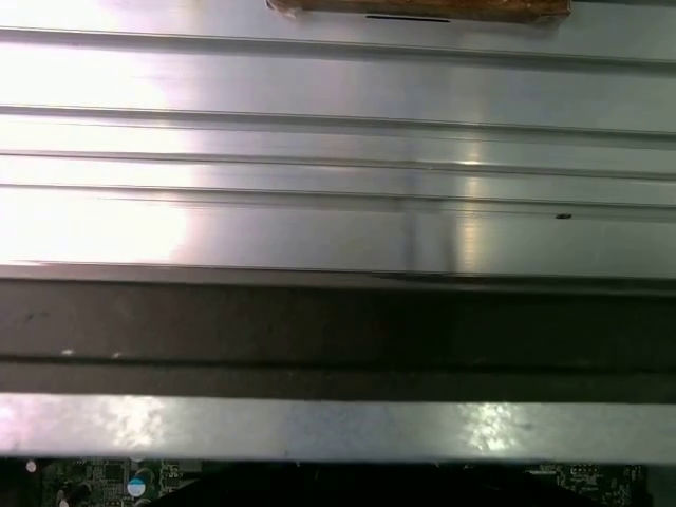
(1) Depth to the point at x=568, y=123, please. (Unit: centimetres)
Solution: About 22.5 centimetres
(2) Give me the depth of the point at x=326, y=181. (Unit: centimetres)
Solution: About 22.6 centimetres
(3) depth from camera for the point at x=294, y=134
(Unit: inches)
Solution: About 8.7 inches
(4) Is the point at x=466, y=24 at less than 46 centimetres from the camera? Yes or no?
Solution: Yes
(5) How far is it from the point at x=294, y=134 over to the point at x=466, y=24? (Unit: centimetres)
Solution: About 11.0 centimetres
